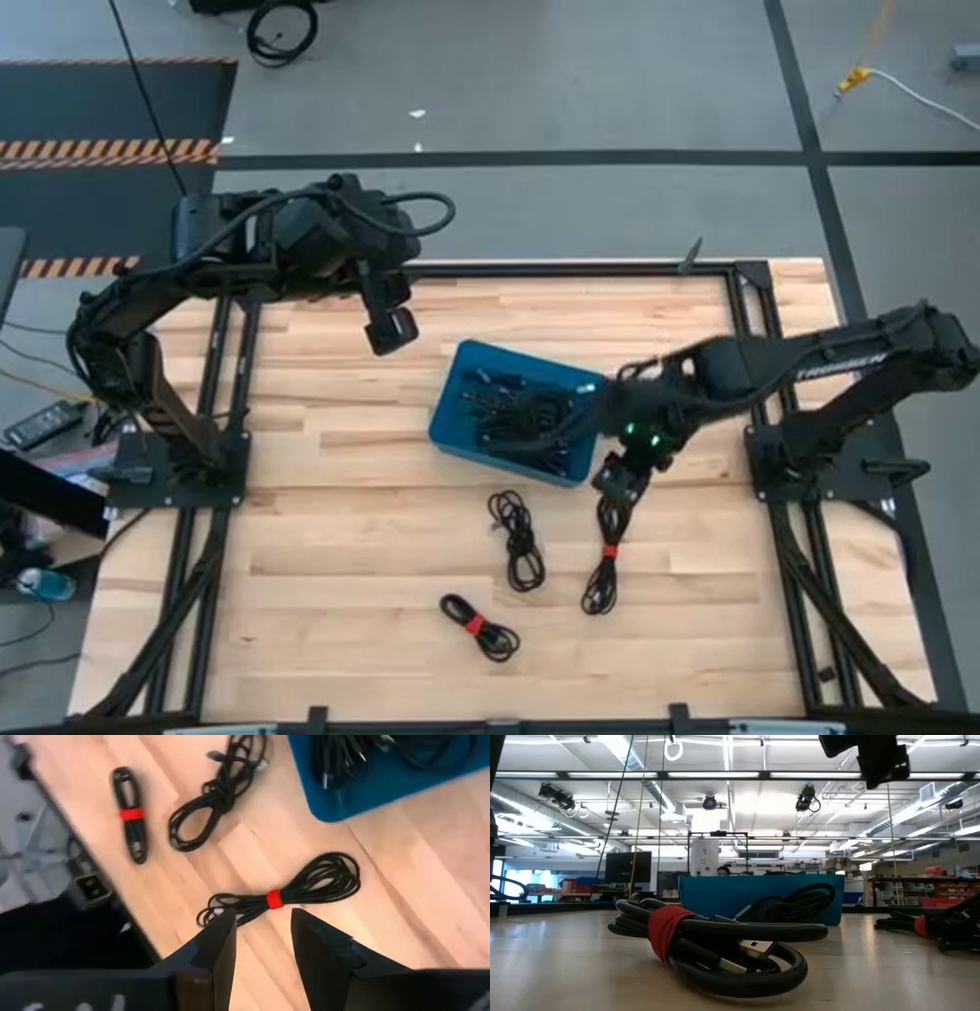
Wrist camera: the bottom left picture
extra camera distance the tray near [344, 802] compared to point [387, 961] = 18.7cm.
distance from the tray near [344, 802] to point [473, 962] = 20.1cm.
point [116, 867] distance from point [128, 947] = 13.5cm.
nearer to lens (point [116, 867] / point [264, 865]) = Point [264, 865].
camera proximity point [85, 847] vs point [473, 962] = Point [473, 962].
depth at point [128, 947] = 41.1cm.
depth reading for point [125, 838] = 34.2cm.
